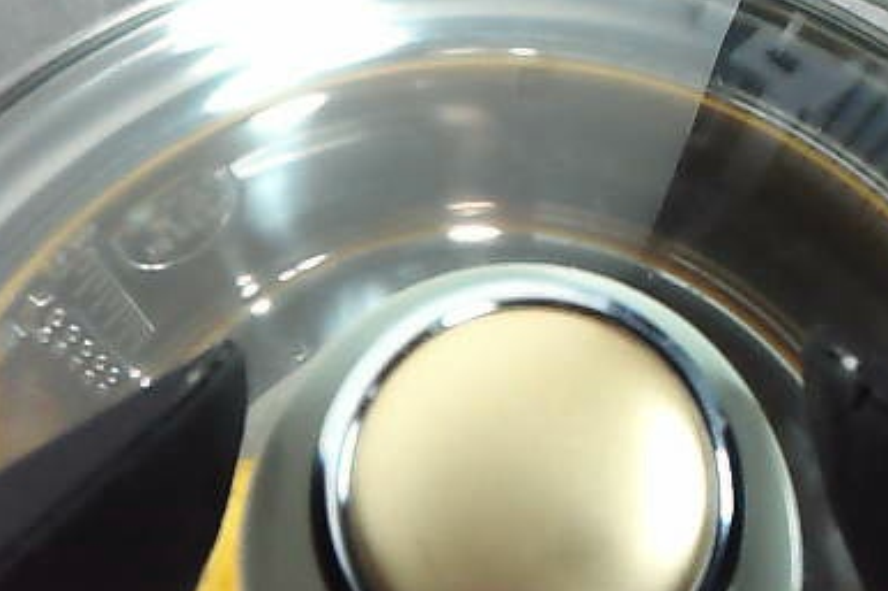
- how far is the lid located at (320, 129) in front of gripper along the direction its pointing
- Roughly 0.090 metres ahead of the tips.
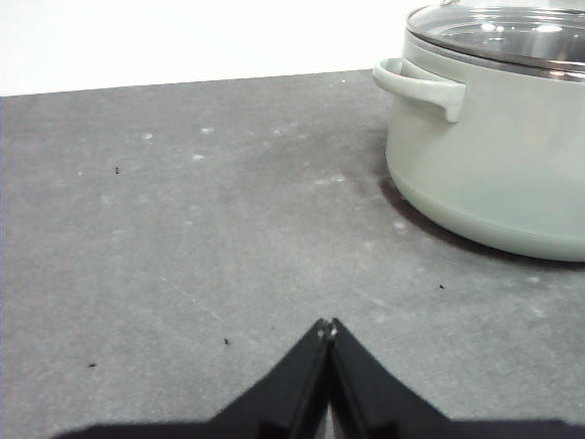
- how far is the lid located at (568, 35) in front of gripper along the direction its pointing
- Roughly 0.343 metres ahead of the tips.
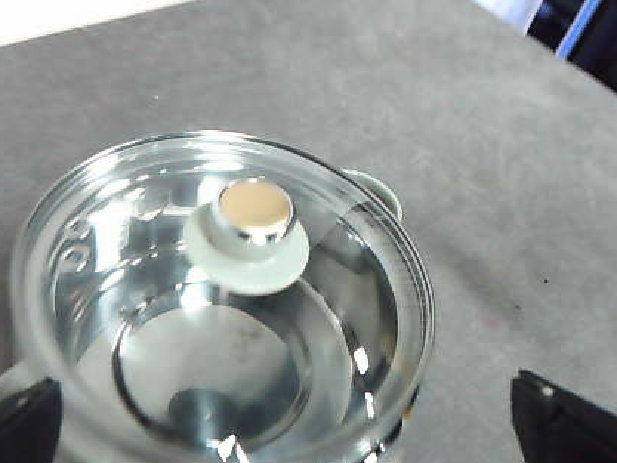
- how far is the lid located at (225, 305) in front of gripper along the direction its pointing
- Roughly 0.359 metres ahead of the tips.
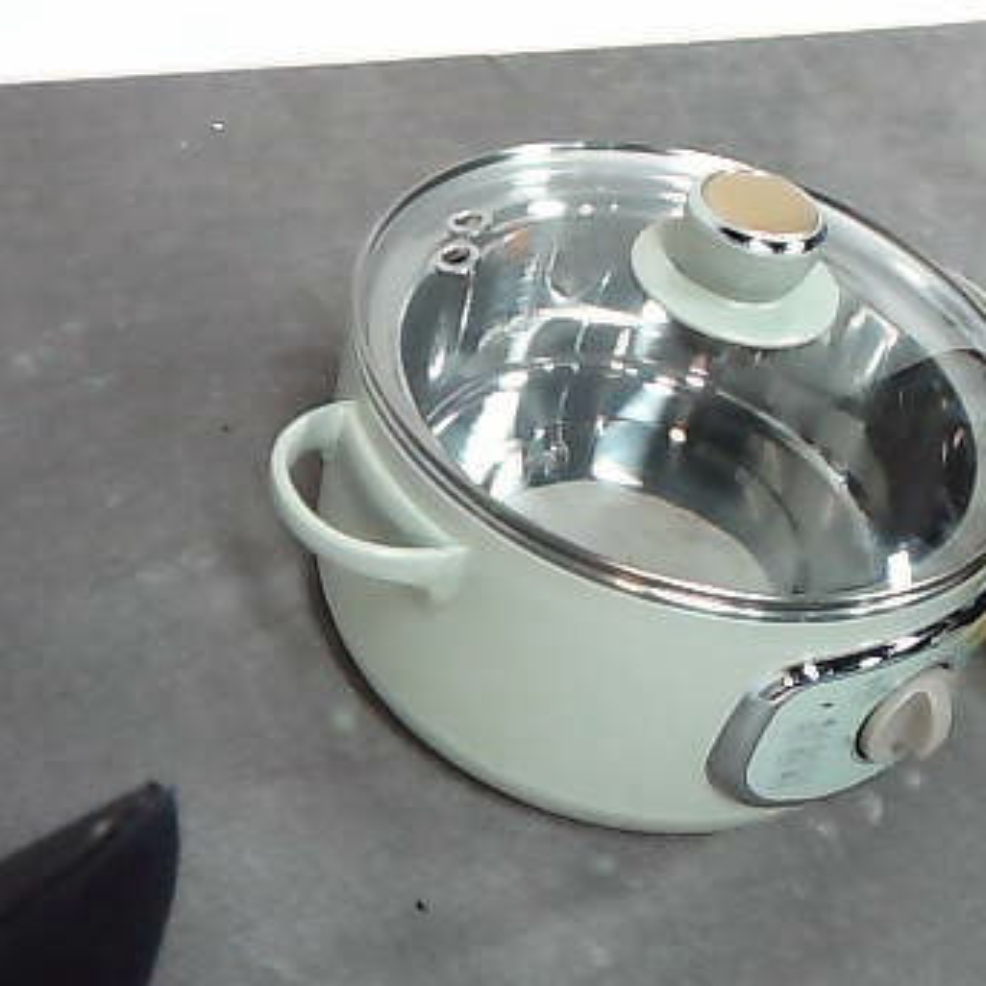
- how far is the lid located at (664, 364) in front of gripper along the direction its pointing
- Roughly 0.411 metres ahead of the tips.
